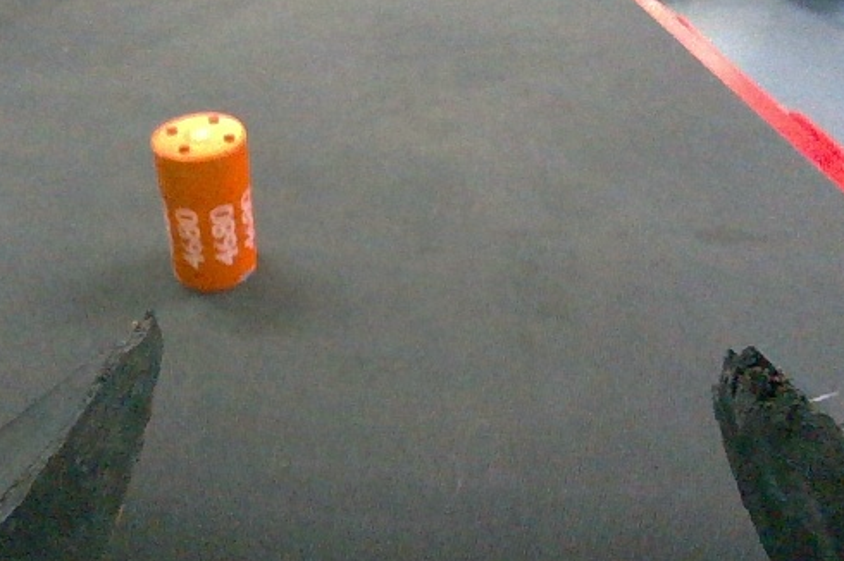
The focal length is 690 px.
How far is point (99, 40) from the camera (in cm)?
69.7
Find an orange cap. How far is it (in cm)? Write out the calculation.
Location: (205, 200)
Opposite edges: (193, 112), (225, 289)
Span in pixels = √((225 - 193)² + (289 - 112)²) = 180 px
True span ≈ 9.3 cm
Depth = focal length × true span / span in pixels = 690 × 9.3 / 180 = 35.7 cm
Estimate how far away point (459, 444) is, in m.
0.28
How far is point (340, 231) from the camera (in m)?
0.41
